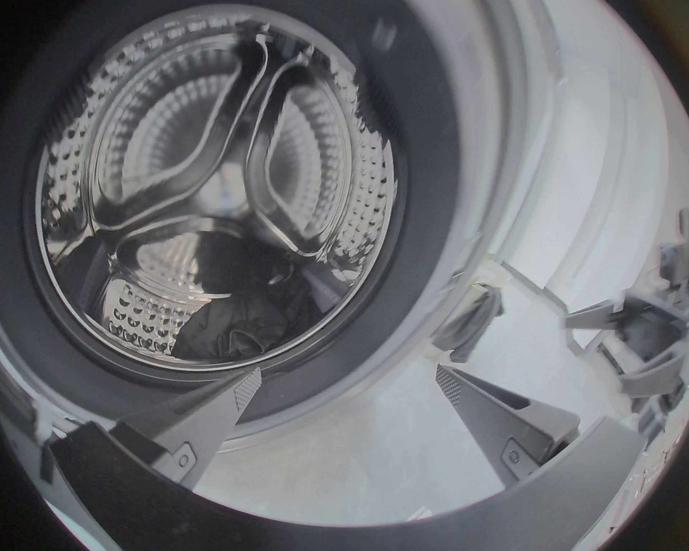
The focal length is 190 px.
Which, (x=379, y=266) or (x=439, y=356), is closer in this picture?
(x=379, y=266)

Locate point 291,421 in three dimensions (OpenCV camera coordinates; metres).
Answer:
(-0.065, 0.182, 0.191)

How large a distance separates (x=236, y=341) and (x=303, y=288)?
0.174 m

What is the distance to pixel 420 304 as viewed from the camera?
0.171 meters

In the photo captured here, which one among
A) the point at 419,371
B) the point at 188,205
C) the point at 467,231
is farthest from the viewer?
the point at 419,371

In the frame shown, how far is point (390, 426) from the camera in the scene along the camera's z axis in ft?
1.420

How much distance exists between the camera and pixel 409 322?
0.189 meters

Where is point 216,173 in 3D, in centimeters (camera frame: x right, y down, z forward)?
(-19.6, -15.7, 23.0)

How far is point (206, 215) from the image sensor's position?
26.7 centimetres

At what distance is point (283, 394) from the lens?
190 millimetres

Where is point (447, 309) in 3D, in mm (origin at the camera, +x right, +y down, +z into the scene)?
(144, 48, 237)

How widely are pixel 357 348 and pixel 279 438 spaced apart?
19.5 cm

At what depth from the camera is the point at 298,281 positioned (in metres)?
0.407

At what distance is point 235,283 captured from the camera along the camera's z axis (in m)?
0.379

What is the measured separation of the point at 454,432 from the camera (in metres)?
0.422

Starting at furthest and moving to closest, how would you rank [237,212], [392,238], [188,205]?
[237,212]
[188,205]
[392,238]

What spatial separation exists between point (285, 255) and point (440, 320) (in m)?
0.336

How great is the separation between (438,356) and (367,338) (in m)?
0.557

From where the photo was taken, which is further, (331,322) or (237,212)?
(237,212)

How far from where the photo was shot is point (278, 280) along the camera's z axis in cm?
42.9

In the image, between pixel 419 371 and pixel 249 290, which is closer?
pixel 249 290
